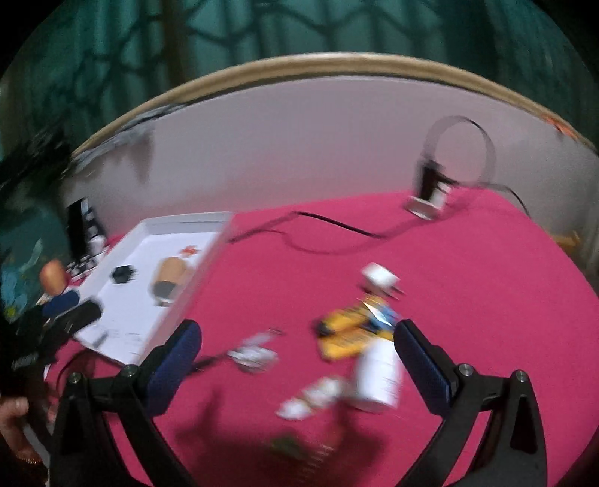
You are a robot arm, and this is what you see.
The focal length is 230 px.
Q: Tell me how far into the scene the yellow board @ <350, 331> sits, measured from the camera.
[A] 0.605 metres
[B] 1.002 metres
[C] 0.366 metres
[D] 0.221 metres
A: D
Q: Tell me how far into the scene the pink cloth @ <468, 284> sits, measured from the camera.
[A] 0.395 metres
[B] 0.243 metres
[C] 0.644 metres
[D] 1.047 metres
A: B
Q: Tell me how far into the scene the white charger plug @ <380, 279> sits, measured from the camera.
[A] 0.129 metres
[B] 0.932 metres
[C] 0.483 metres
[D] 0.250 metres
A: D
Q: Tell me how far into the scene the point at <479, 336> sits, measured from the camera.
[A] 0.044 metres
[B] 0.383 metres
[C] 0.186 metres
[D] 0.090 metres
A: C
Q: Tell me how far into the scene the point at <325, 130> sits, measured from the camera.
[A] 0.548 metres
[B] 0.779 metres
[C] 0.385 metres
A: C
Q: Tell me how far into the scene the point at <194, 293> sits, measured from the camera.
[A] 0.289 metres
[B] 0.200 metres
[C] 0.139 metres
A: A
